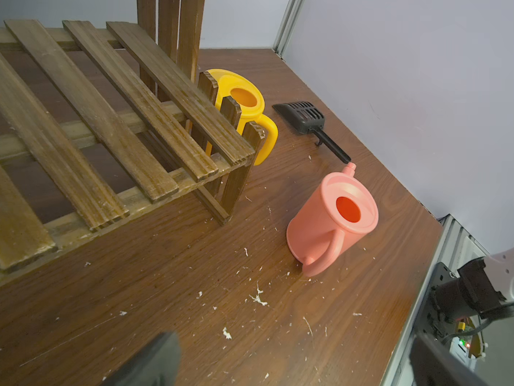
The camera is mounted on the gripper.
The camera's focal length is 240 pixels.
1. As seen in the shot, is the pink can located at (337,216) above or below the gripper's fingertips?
above
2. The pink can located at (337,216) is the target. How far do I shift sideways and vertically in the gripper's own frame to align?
right 0.058 meters, down 0.075 meters
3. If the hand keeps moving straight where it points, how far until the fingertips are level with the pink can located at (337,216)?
around 0.212 meters
